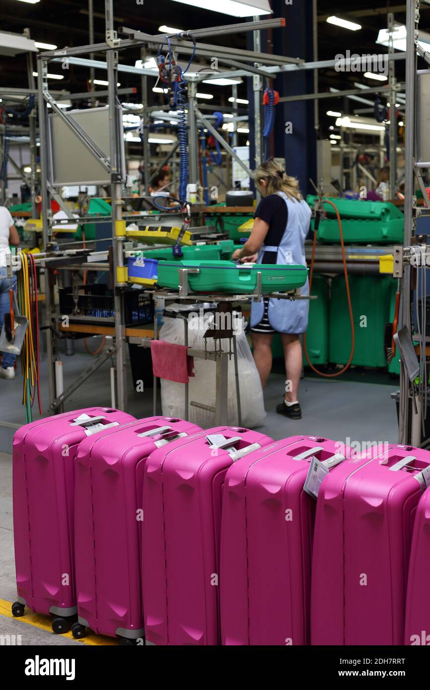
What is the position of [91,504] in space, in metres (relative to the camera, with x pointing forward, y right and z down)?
(2.68, -0.42, 0.54)

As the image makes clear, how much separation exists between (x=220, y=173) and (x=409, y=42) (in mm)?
11135

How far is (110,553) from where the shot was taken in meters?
2.64

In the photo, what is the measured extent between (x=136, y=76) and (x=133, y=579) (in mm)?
17272

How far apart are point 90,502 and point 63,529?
0.62 feet

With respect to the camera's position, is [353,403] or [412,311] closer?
[412,311]

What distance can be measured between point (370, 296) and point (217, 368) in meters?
2.37

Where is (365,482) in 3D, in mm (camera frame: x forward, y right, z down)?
(2188, 418, 383)

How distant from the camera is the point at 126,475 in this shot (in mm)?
2580

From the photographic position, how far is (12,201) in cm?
1587

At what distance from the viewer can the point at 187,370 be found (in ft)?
14.4

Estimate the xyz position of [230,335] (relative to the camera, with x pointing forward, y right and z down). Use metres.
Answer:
(4.35, 0.08, -0.05)

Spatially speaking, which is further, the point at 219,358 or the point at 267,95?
the point at 267,95

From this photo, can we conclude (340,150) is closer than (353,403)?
No

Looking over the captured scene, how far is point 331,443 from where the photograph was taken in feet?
8.75

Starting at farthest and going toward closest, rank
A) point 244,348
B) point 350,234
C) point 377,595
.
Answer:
point 350,234
point 244,348
point 377,595

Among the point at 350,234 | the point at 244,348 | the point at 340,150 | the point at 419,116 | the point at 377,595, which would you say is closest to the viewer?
the point at 377,595

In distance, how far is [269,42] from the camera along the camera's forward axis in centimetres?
736

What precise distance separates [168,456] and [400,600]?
816mm

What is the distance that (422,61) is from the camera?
6.23 meters

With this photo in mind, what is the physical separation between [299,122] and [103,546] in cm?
590

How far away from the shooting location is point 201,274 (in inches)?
162
